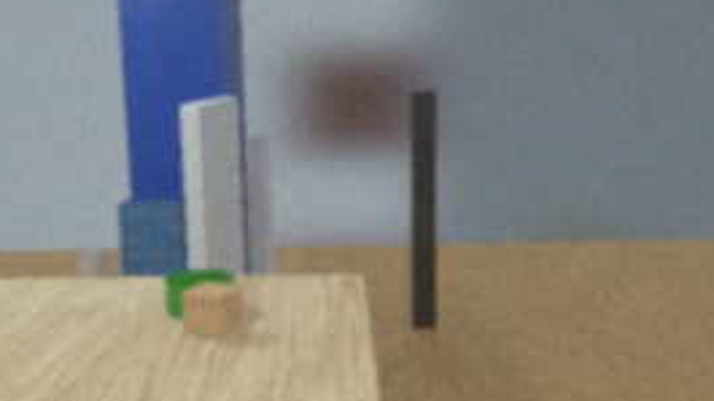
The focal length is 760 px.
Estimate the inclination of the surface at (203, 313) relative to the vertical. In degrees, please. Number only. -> 0
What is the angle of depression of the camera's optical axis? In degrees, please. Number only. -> 10
